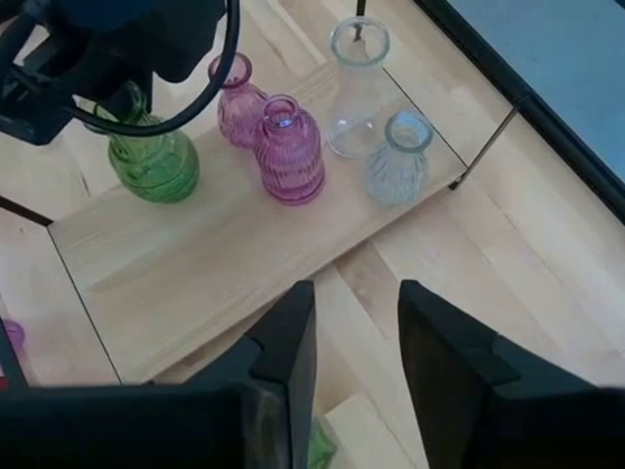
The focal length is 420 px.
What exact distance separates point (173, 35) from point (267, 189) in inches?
8.42

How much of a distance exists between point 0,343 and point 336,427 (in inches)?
11.69

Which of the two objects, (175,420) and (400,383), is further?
(400,383)

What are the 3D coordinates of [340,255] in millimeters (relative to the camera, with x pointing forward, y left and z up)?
(466, -31, -23)

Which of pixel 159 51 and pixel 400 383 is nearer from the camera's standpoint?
pixel 159 51

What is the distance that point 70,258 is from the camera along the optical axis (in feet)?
1.410

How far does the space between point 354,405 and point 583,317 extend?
10.05 inches

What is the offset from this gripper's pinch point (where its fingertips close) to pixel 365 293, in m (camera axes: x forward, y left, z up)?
(0.345, -0.046, -0.045)

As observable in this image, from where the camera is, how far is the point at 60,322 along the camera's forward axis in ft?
1.504

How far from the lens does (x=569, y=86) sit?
56.55 inches

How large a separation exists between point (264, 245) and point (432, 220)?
0.190m

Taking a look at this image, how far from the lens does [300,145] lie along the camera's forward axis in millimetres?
350

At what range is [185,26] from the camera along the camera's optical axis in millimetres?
235

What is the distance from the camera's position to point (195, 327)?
407 mm

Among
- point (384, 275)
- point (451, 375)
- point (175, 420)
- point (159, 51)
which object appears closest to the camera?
point (175, 420)

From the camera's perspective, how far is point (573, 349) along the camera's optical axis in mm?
429

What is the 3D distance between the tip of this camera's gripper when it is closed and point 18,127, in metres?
0.219

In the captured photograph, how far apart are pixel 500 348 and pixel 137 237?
0.421 meters

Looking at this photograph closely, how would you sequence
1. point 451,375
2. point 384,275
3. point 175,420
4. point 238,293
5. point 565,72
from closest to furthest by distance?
point 175,420 → point 451,375 → point 238,293 → point 384,275 → point 565,72

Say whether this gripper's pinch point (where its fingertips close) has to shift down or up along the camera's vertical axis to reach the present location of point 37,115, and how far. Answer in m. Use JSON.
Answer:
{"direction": "up", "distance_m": 0.083}

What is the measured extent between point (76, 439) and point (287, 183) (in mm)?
361

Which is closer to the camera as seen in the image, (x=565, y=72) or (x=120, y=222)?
(x=120, y=222)

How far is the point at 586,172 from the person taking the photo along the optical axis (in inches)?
18.54

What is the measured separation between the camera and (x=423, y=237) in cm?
46.8

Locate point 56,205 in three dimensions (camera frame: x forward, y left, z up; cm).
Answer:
(49.4, 30.1, 3.5)

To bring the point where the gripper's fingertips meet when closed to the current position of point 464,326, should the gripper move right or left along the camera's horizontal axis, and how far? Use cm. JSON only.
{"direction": "right", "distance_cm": 1.8}

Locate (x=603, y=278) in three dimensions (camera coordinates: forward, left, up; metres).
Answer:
(0.447, -0.310, -0.046)
